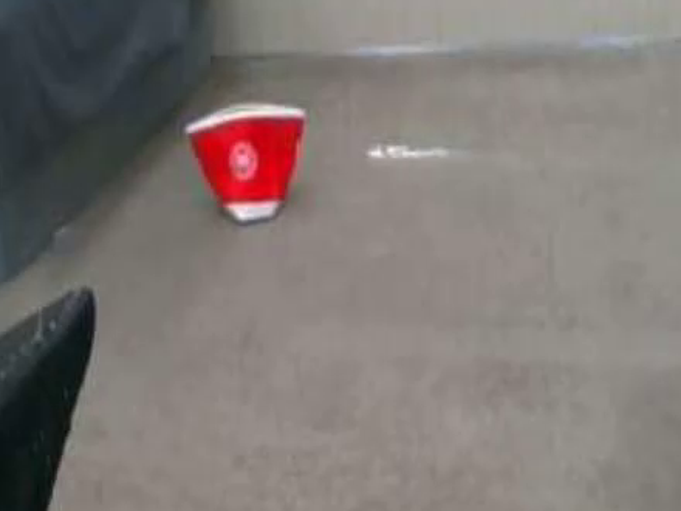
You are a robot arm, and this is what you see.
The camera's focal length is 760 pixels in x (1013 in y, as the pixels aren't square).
What depth does the camera see the red-and-white paper cup near (248, 163) at?
=> 98.3 cm
Can you tell how far the spot at (364, 482) is from the camera?
=> 59.9 cm
What's the front-to-back distance from the spot at (344, 245) to the spot at (509, 141), relative to the camera?
=> 21.7 cm
Estimate how far from the lens the spot at (287, 243) is.
=> 93.3 cm
What is the range offset of the spot at (284, 58) behind the spot at (528, 246)?
=> 61.6 cm
What's the camera depth reading for the spot at (330, 92)?
=> 135.1 cm
